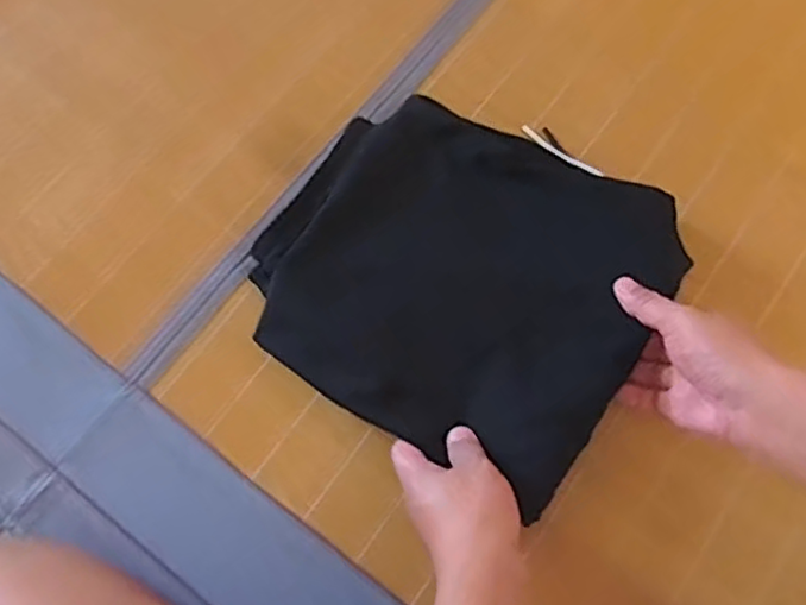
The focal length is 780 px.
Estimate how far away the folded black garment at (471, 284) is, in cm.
61.6
